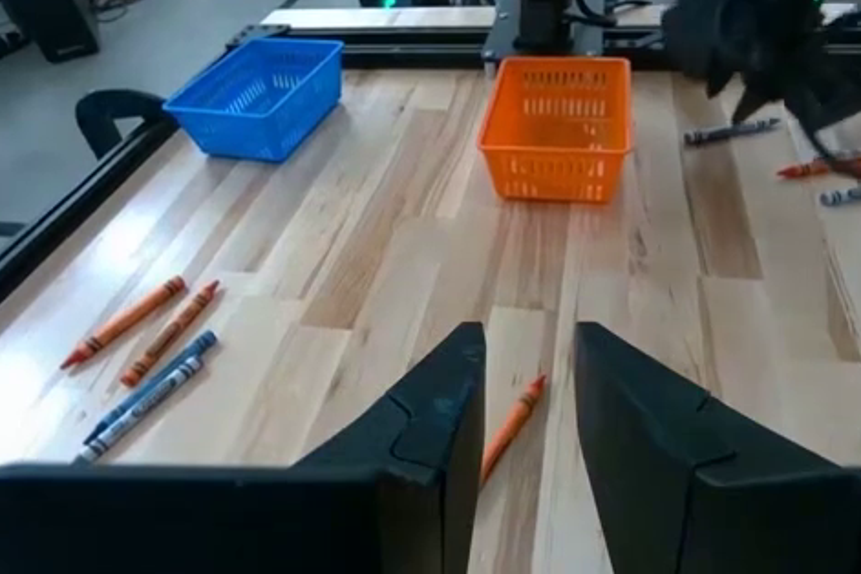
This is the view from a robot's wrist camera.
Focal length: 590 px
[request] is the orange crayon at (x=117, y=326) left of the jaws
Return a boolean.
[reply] true
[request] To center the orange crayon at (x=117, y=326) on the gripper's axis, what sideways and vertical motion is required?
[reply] left by 25.7 cm / down by 13.0 cm
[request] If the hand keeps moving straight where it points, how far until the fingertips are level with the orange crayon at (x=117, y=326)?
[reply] 26.0 cm
